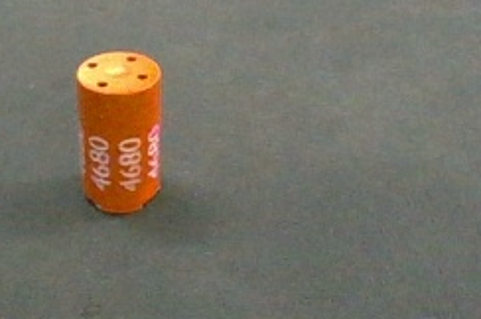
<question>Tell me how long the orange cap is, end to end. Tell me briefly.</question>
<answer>91 mm end to end.</answer>
